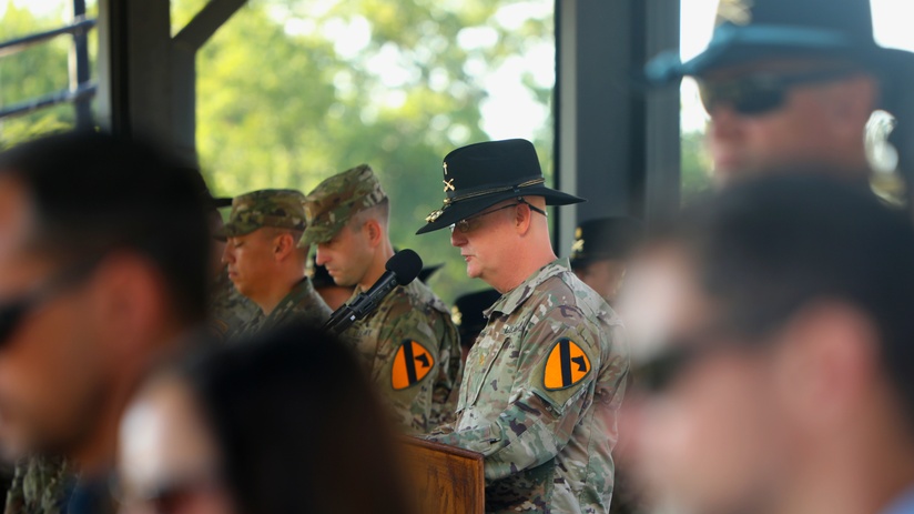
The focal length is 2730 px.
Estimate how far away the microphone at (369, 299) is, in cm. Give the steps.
Edges: (334, 334), (418, 254)
Actual span parallel to the image plane ≈ 37.4 cm
Span in the image = √((418 − 334)² + (334 − 254)²) = 116 px
Distance from the camera = focal length × actual span / span in the image = 2730 × 37.4 / 116 = 880.2 cm
